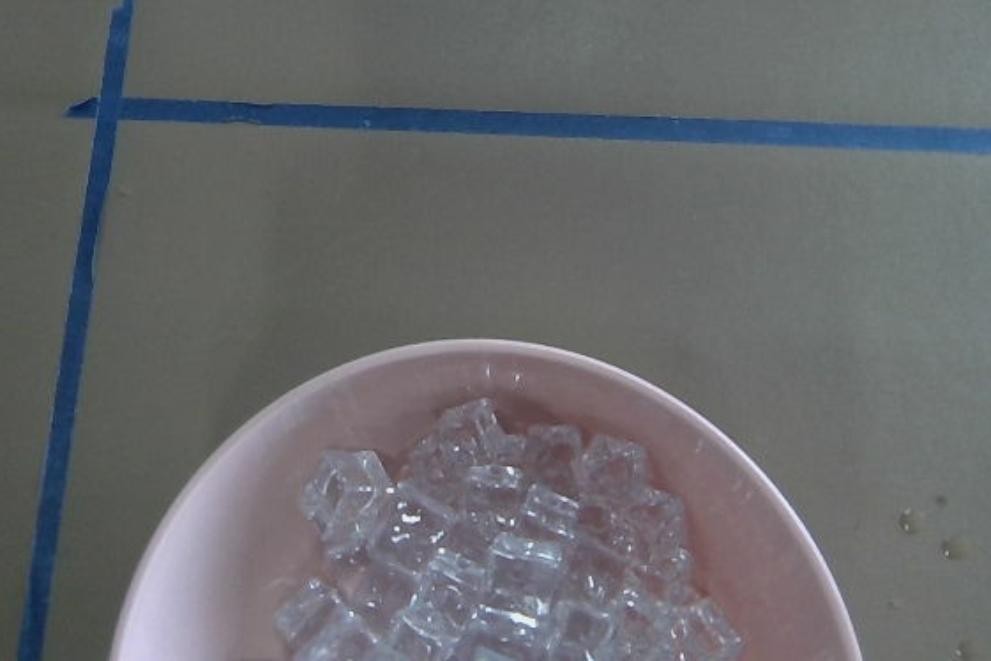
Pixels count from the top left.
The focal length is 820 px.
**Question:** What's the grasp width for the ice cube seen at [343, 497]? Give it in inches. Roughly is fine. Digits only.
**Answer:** 1

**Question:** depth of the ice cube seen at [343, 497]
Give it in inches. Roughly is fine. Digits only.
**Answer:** 11

